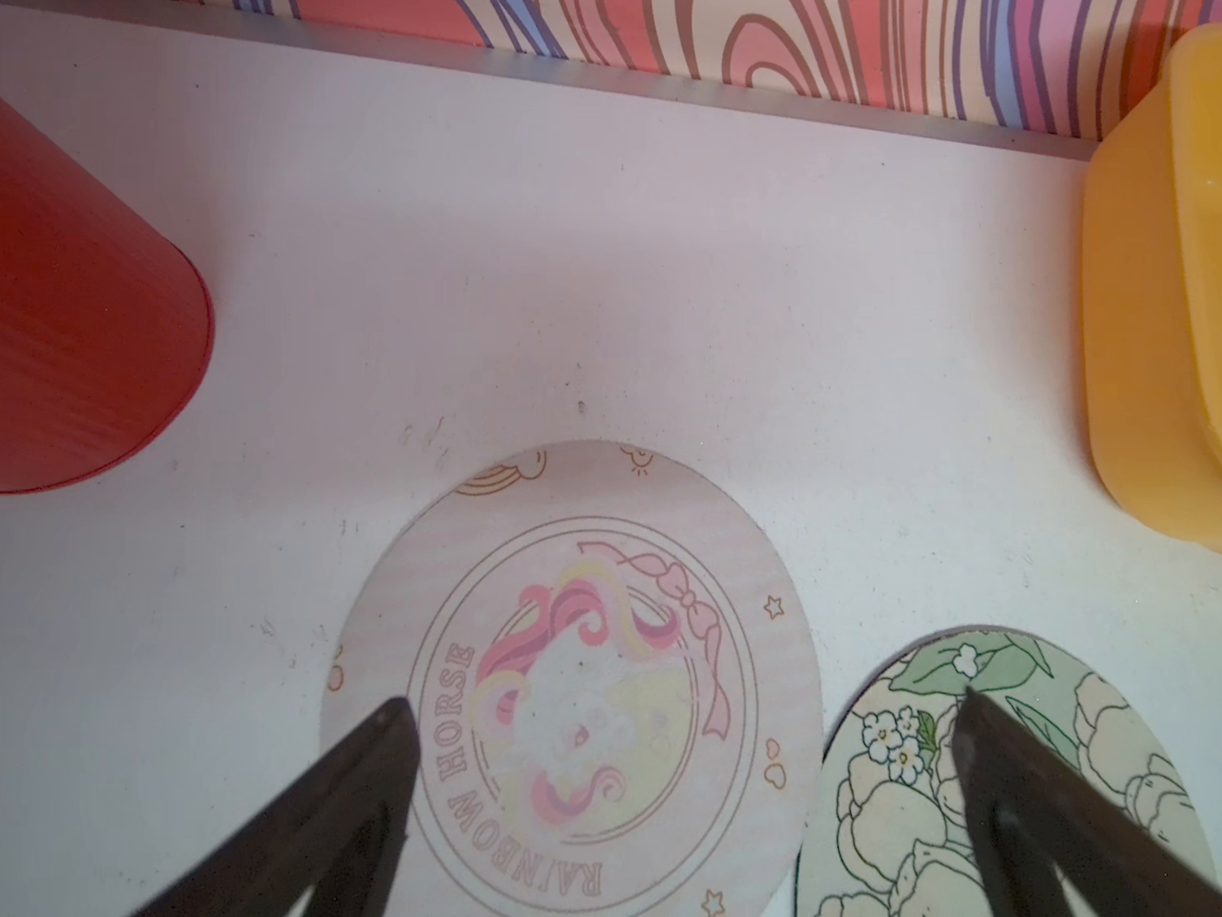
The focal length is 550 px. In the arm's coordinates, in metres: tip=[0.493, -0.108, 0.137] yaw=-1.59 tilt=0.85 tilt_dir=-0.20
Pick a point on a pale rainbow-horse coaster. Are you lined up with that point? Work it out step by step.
Pale rainbow-horse coaster: pixel (573, 684)
Going straight down, the gripper lands at: (614, 684)
Offset right in the picture ≈ -0.015 m
Offset up in the picture ≈ 0.001 m
Picture right, in the arm's axes = (cos(yaw), sin(yaw)) = (cos(-1.59), sin(-1.59)) = (-0.019, -1.000)
Picture up, in the arm's axes = (-sin(yaw), cos(yaw)) = (1.000, -0.019)
Move = offset right * picture right + offset up * picture up = -0.015 * (-0.019, -1.000) + 0.001 * (1.000, -0.019) = (0.001, 0.015) m
Goal = tip + move = (0.493, -0.108) + (0.001, 0.015) = (0.494, -0.093) m
Length of the move = sqrt(0.001^2 + 0.015^2) = 0.015 m
Lined up (within 0.02 m)? 0.015 < 0.02, so yes
